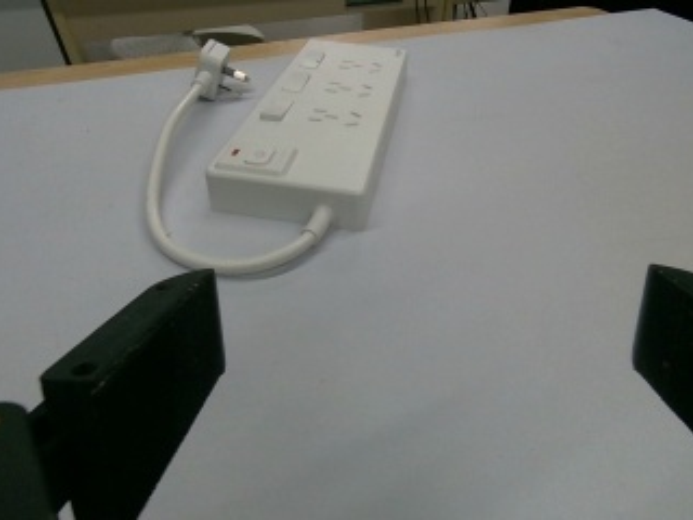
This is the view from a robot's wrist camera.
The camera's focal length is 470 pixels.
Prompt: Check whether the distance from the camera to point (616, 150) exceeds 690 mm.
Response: No

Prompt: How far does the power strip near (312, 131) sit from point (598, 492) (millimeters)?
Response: 230 mm

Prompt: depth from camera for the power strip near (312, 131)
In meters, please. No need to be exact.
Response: 0.28 m

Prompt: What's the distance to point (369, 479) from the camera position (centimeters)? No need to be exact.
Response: 16 cm

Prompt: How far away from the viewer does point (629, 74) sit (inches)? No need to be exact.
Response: 17 in

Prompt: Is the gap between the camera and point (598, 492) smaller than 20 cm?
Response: Yes

